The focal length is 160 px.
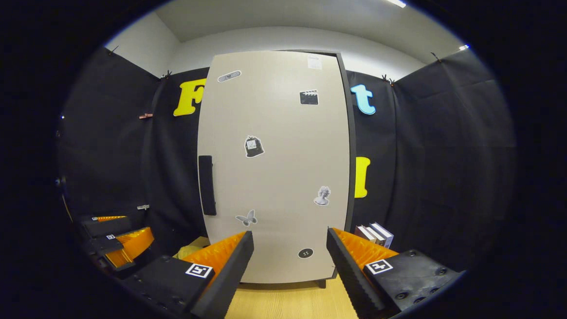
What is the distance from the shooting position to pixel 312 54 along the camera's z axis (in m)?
0.357

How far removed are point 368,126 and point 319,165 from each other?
0.906m

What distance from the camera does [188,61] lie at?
29.02 inches

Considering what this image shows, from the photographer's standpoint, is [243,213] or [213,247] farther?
[243,213]

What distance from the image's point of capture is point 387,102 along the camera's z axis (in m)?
1.036

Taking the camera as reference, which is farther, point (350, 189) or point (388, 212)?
point (388, 212)

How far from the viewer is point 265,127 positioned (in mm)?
341

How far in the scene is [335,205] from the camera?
0.363 m

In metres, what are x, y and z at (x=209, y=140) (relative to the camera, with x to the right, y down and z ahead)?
(-0.170, -0.048, 0.326)

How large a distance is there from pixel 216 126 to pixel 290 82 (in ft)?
0.712

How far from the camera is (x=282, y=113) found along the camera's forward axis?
0.347m

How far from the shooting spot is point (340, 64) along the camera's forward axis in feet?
1.205

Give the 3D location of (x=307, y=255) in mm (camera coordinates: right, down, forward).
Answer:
(66, 303, 356)

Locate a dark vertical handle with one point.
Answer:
[207,184]

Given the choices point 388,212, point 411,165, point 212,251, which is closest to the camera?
point 212,251

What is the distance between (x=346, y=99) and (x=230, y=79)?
30.7 centimetres

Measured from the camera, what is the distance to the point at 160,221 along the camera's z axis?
61.7 centimetres

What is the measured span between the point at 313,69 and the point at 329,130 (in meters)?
0.201
